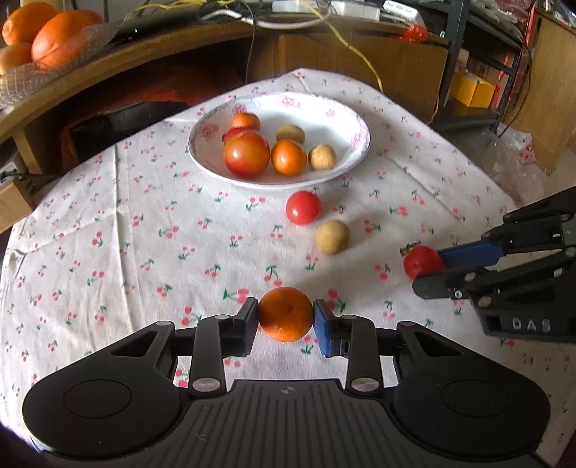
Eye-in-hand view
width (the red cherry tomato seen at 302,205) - 2.7 cm
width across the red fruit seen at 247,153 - 3.9 cm
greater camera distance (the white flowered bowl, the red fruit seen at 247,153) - the white flowered bowl
